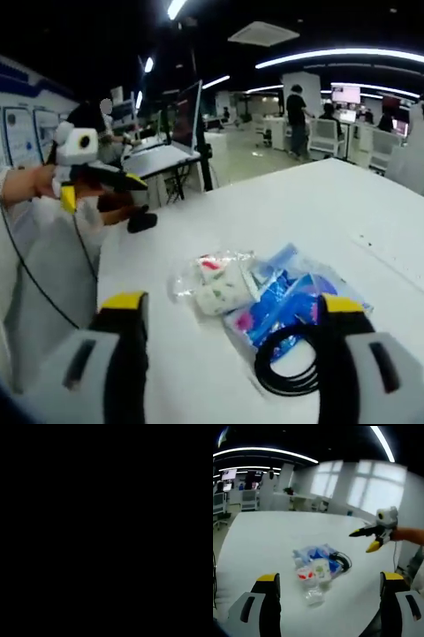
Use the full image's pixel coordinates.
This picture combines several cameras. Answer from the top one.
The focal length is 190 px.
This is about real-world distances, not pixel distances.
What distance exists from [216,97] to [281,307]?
635.0cm

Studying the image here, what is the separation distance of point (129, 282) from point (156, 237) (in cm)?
15.2

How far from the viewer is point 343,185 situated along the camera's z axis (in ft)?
1.93

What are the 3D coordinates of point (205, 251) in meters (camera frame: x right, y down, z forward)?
(-0.015, 0.088, 0.408)

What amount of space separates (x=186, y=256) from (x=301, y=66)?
20.182 ft

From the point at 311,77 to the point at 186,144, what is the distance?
20.394 ft

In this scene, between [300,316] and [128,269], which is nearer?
[300,316]

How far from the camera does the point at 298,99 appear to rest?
2634 mm

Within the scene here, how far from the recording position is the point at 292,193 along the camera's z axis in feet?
1.89

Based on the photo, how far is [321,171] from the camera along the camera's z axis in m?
0.72

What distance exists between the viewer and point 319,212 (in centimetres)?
46.2

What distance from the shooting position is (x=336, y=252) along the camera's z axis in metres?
0.33

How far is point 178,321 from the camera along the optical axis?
26.6 centimetres

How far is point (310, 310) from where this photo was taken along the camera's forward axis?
0.704ft

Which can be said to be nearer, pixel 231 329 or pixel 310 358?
pixel 310 358

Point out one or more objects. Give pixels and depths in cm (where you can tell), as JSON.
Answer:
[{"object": "coiled black cable", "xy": [289, 368]}, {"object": "blue plastic packet", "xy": [280, 295], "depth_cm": 25.2}]

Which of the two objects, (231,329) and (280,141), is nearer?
(231,329)

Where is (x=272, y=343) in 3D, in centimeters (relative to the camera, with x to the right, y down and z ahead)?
(7.4, 17.1, 18.5)
